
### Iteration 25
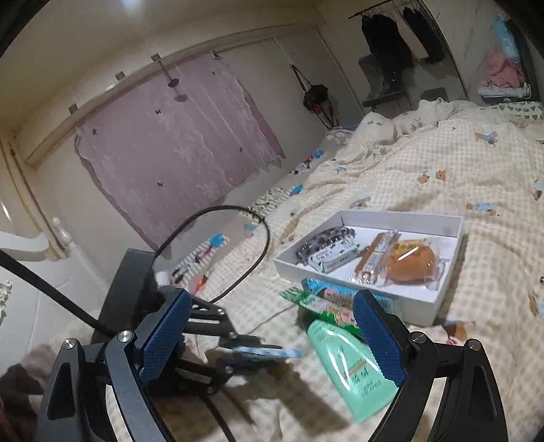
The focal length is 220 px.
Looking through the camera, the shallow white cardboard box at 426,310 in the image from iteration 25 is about 163 millimeters away.

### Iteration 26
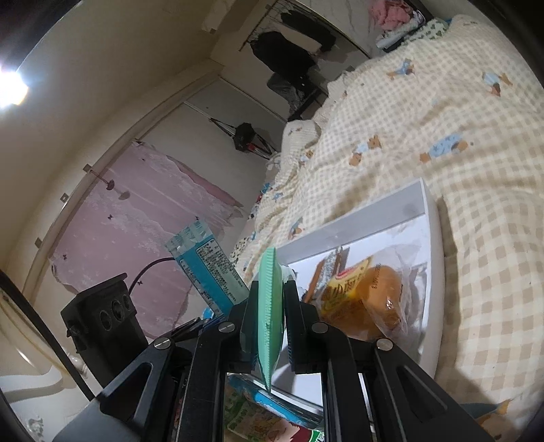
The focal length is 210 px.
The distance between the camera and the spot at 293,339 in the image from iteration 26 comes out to 75 millimeters.
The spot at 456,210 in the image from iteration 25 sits 291 millimeters from the camera.
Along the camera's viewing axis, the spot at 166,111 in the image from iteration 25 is 1402 millimeters out.
